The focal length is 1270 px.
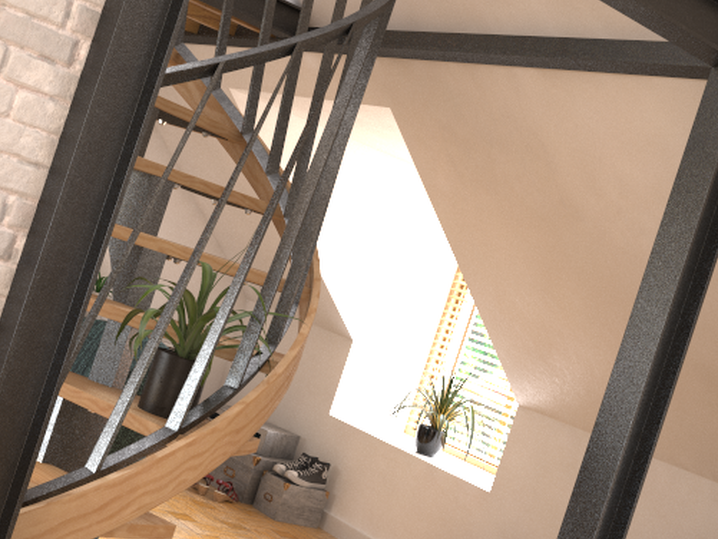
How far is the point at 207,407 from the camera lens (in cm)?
332

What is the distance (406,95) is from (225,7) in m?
1.04

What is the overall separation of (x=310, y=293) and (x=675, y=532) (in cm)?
243

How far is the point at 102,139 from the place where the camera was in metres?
2.67

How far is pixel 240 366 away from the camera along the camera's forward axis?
11.3 feet

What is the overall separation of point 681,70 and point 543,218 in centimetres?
132

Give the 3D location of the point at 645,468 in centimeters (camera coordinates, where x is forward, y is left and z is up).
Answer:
(380, -85, -59)

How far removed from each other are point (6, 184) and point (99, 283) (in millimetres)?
5118

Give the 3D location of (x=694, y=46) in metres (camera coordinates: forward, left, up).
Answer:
(3.69, -0.96, 0.64)

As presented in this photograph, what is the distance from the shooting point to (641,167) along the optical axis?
457 cm

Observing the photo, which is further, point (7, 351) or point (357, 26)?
point (357, 26)

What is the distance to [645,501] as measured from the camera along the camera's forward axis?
571 cm

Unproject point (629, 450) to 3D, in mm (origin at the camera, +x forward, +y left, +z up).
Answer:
(3831, -810, -543)

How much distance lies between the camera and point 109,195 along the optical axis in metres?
2.69

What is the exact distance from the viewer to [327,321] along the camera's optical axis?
7737 millimetres

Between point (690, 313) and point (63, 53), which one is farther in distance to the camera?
point (690, 313)

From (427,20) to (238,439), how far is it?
2.26m

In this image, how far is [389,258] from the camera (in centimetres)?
765

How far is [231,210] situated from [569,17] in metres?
3.81

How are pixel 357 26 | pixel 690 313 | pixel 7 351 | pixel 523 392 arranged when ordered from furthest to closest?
pixel 523 392
pixel 690 313
pixel 357 26
pixel 7 351

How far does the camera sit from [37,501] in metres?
2.97

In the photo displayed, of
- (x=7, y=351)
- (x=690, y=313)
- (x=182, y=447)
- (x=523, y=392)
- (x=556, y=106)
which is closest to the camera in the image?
(x=7, y=351)

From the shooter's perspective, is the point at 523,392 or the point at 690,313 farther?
the point at 523,392
